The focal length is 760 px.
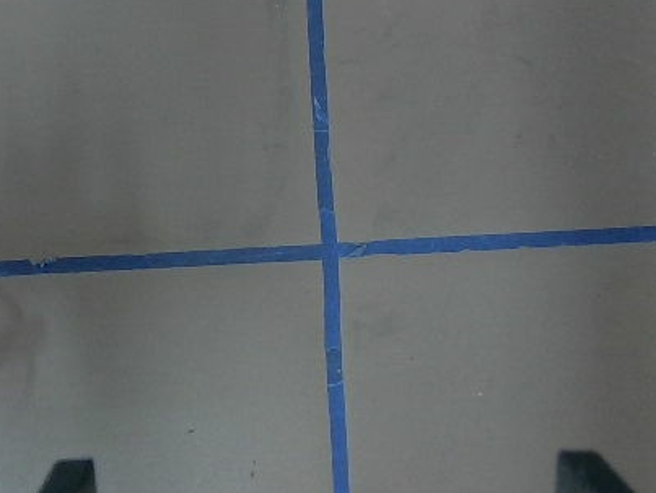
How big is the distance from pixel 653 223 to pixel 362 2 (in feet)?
0.759

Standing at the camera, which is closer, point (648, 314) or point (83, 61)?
point (83, 61)

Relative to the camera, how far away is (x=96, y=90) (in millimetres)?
469

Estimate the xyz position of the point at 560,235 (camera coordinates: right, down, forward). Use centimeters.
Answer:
(14.6, -0.8, 49.3)

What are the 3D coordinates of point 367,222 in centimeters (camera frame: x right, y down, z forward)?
(2.5, -1.6, 48.5)

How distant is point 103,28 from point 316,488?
0.323 m

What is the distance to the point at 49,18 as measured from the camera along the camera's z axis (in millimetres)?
465

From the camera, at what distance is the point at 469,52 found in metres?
0.484

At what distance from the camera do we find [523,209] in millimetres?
491

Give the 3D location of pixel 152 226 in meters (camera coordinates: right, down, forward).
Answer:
(-0.112, -0.012, 0.475)

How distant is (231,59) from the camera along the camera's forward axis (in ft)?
1.555

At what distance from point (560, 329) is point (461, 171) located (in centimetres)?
11.8

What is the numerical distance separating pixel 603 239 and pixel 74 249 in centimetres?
33.5

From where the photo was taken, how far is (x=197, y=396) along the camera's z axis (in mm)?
483

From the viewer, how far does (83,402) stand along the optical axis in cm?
47.8

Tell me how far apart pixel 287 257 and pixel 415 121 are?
119 mm

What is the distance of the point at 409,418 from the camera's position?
492mm

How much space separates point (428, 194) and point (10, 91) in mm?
275

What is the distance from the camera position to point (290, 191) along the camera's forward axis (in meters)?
0.480
